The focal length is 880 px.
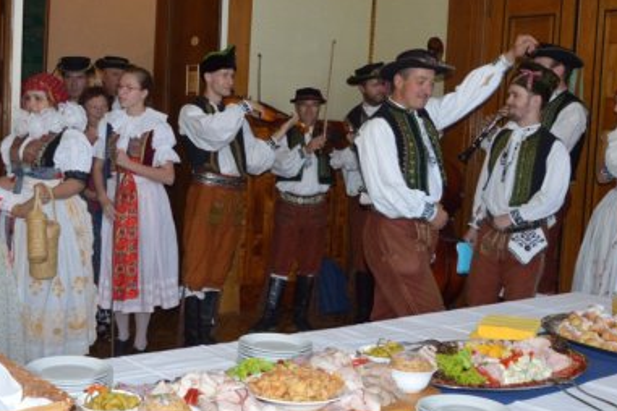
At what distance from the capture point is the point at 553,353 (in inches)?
87.4

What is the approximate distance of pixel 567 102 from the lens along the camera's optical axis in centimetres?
507

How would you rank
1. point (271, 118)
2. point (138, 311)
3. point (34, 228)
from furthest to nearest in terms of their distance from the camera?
1. point (271, 118)
2. point (138, 311)
3. point (34, 228)

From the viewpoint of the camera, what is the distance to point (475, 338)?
231 cm

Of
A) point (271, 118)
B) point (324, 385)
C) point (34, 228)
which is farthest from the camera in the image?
point (271, 118)

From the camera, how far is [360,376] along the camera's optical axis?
188 cm

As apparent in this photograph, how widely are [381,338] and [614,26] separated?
4.30m

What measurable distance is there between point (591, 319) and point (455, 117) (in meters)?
1.68

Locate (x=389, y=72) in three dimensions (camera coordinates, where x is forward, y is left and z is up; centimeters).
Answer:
(382, -35, 58)

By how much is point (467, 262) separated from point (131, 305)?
1.92 metres

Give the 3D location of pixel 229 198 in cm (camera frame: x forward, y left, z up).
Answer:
(517, 47, 4)

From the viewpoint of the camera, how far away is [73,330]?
466 centimetres

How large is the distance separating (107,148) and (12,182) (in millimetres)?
622

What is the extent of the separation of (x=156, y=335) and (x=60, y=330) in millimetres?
1022

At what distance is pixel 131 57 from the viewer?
32.3 feet

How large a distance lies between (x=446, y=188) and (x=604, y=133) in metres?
1.09

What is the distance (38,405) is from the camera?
132cm

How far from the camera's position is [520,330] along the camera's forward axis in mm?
2436

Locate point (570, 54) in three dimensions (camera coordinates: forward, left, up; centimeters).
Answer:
(509, -150, 87)

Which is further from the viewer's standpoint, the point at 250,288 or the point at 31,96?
the point at 250,288

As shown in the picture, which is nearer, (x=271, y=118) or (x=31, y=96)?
(x=31, y=96)

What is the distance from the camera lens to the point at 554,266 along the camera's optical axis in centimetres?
540

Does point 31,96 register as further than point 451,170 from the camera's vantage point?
No
